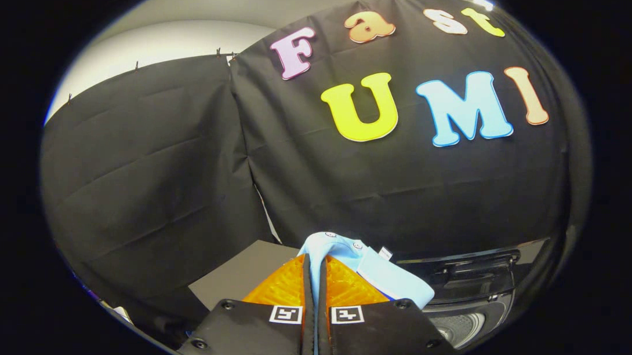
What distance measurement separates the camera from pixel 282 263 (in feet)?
1.33

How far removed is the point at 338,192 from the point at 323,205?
0.379 ft

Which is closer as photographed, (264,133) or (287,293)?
(287,293)

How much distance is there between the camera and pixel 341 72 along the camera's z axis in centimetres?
72.1

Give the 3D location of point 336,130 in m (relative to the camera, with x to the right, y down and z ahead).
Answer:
(0.090, -0.238, 0.811)

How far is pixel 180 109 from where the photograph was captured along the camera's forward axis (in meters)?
0.74

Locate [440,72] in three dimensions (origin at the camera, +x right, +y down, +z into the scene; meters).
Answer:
(0.479, -0.473, 0.505)

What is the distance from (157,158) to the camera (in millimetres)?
632

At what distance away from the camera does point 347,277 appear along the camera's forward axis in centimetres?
9.9

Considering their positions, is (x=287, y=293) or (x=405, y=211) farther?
(x=405, y=211)

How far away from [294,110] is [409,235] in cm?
87.2

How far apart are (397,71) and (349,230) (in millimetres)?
875

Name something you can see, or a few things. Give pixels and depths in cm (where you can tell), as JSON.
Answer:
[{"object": "washing machine", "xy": [467, 293]}, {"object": "dark flat board", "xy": [232, 279], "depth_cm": 35.6}, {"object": "light blue garment", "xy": [389, 278]}, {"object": "black cloth wall", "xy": [145, 183]}]

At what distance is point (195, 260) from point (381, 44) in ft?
4.56

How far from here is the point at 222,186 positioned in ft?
2.76

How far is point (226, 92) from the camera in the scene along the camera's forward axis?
935 millimetres

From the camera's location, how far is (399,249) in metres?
0.81

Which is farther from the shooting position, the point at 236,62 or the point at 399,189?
the point at 236,62
